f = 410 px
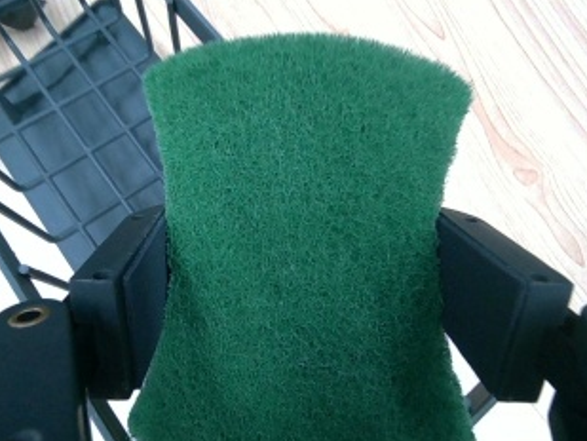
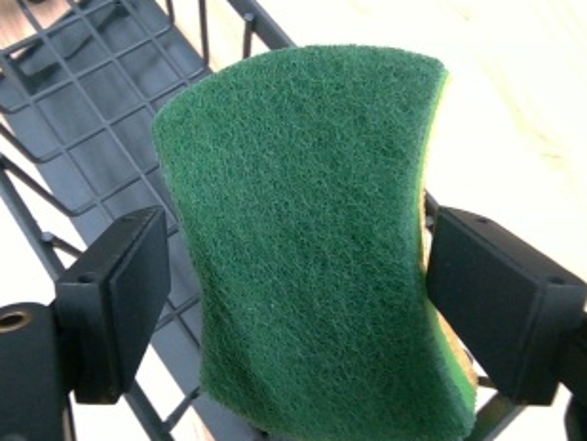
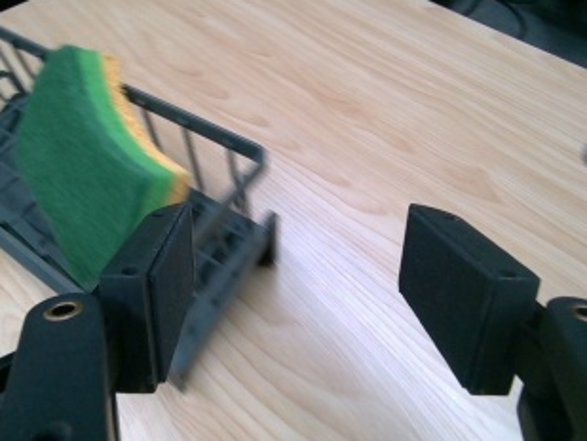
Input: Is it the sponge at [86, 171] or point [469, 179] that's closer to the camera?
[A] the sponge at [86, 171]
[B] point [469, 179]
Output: [A] the sponge at [86, 171]
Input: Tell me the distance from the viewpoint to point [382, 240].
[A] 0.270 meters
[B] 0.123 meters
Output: [A] 0.270 meters
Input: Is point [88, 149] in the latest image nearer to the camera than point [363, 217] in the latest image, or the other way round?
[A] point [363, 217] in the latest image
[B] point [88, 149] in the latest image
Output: [B] point [88, 149] in the latest image
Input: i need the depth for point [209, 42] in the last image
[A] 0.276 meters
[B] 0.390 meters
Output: [B] 0.390 meters
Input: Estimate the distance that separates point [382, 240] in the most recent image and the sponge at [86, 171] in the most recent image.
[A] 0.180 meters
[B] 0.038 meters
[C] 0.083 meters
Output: [A] 0.180 meters
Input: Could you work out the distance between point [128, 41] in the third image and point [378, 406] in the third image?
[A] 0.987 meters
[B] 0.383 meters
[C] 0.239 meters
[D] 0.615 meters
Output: [B] 0.383 meters
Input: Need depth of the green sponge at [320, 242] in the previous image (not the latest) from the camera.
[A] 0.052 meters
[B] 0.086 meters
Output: [B] 0.086 meters
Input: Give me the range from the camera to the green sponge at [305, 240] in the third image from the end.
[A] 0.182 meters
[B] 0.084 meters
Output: [B] 0.084 meters
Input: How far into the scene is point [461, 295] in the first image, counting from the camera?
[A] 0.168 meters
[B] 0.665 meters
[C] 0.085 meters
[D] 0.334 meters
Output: [C] 0.085 meters
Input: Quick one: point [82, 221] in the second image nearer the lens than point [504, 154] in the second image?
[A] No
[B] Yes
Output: [B] Yes
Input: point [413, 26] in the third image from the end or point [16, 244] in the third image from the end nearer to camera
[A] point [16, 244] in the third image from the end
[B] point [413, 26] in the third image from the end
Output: [A] point [16, 244] in the third image from the end
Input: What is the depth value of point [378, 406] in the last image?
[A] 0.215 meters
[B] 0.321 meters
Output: [A] 0.215 meters
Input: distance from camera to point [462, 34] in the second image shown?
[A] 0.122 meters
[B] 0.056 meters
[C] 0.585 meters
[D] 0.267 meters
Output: [D] 0.267 meters
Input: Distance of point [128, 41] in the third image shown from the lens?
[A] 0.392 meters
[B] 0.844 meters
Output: [A] 0.392 meters
